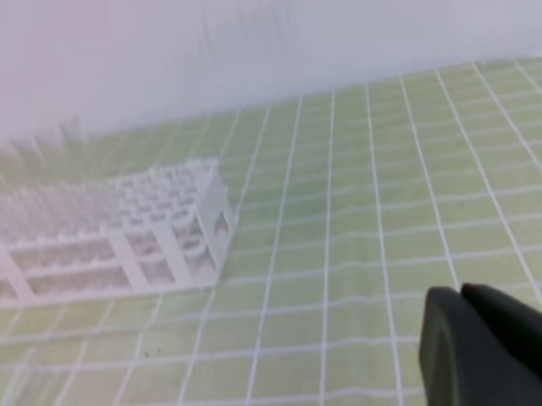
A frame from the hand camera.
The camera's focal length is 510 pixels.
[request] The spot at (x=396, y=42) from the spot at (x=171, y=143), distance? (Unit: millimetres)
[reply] Roughly 345 mm in a straight line.
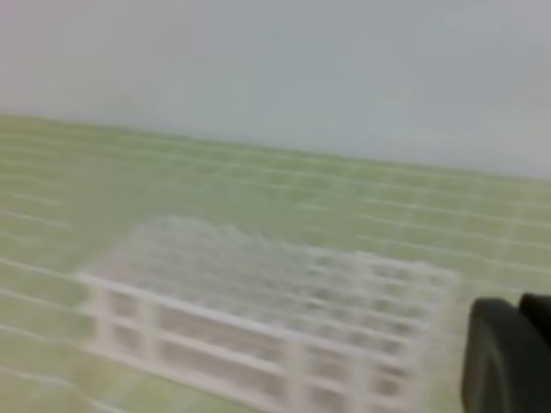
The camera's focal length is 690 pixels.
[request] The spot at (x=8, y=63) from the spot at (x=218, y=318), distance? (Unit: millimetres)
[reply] Roughly 745 mm in a straight line.
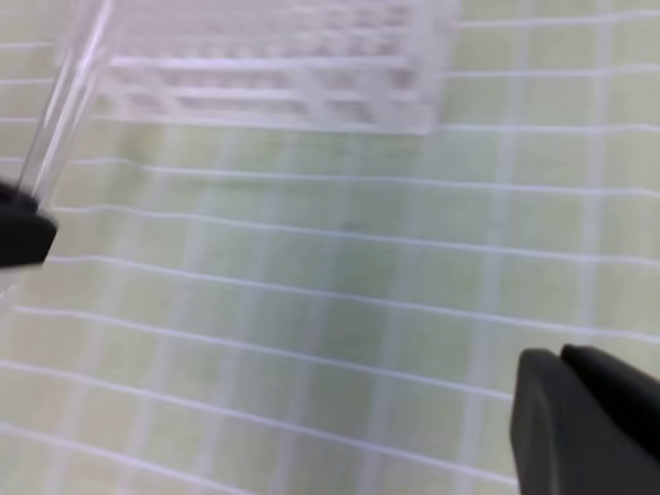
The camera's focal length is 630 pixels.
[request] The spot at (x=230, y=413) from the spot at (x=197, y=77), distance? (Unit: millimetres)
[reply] Roughly 213 mm in a straight line.
